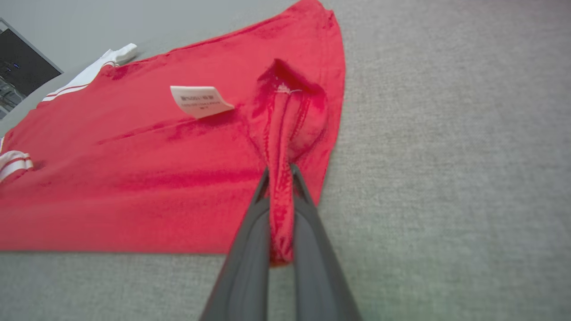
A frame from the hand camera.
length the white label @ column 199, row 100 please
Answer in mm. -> It measures roughly 33 millimetres.
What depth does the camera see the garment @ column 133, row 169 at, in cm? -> Somewhere near 14.5 centimetres.
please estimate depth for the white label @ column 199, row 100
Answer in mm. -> Close to 140 millimetres.
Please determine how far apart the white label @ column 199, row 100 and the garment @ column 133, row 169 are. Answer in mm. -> I get 65 millimetres.
